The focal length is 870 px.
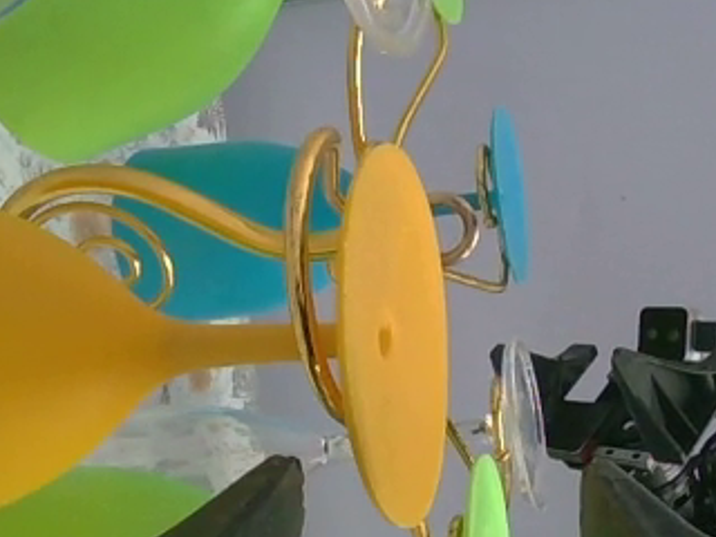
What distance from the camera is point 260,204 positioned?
38.5cm

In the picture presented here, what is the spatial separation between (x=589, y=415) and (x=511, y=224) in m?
0.251

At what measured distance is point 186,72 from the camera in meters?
0.333

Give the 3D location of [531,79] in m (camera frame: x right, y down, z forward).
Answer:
(0.171, -0.185, 0.861)

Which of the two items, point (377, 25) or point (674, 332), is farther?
point (674, 332)

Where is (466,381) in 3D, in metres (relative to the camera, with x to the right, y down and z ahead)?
(0.112, 0.117, 0.886)

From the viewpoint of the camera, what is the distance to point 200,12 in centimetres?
32.0

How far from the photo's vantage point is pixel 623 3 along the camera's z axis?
833 mm

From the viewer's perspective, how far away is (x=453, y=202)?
0.262 metres

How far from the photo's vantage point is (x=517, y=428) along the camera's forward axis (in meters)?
0.329

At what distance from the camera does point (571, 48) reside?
2.785 feet

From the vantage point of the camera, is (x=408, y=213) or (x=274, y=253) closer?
(x=408, y=213)

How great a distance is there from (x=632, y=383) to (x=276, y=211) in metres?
0.237

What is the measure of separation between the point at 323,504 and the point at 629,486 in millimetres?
851

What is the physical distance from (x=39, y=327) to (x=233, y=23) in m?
0.178

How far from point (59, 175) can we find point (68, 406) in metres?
0.115

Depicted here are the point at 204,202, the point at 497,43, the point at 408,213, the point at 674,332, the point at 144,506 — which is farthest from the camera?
the point at 497,43

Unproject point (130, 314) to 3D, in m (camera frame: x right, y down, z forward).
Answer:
(-0.048, 0.010, 0.191)

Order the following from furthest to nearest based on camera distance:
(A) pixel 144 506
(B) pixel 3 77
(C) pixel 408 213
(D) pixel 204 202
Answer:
(B) pixel 3 77, (D) pixel 204 202, (A) pixel 144 506, (C) pixel 408 213

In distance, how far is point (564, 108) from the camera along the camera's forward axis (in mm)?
852

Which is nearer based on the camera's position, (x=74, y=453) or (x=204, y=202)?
(x=74, y=453)

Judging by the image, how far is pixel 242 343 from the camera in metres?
0.181

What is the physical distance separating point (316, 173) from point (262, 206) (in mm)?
226
